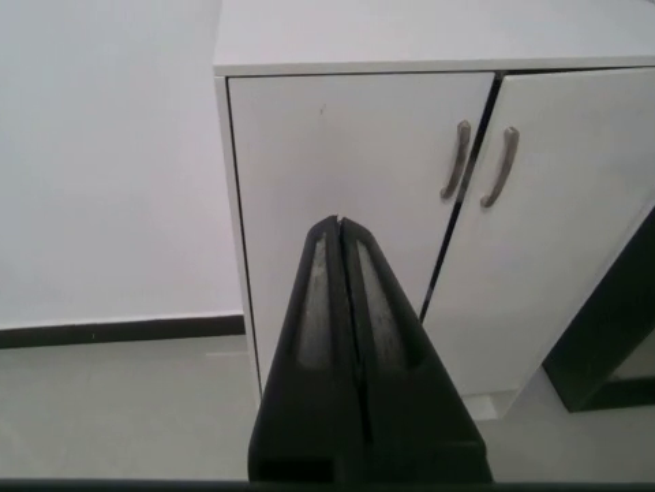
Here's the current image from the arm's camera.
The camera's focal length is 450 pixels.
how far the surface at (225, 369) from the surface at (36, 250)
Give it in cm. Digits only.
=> 52.7
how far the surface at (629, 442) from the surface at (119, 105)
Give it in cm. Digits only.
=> 135.3
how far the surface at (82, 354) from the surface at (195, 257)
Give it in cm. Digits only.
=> 44.8
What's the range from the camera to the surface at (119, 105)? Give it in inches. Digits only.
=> 29.5
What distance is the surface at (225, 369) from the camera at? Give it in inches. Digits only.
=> 44.9
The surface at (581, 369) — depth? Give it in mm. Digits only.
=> 1063
